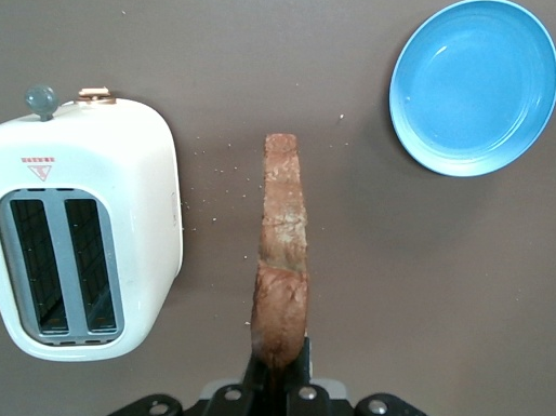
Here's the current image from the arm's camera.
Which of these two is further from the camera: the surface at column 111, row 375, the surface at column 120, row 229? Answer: The surface at column 111, row 375.
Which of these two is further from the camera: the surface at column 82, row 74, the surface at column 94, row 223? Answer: The surface at column 82, row 74.
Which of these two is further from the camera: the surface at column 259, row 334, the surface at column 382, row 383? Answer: The surface at column 382, row 383.
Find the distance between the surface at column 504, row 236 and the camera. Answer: 0.549 meters.
